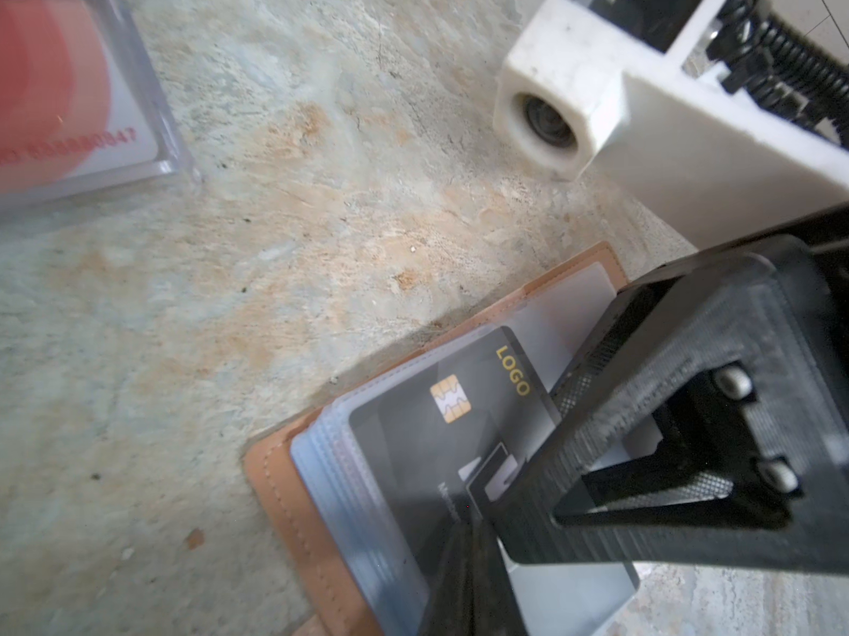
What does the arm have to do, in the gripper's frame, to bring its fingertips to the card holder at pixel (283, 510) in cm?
Left: 4.6 cm, then up: 1.1 cm, then back: 0.2 cm
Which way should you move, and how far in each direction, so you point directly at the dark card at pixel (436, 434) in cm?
Left: 1.0 cm, then up: 1.8 cm
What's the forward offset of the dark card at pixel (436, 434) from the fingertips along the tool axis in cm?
~1.5 cm
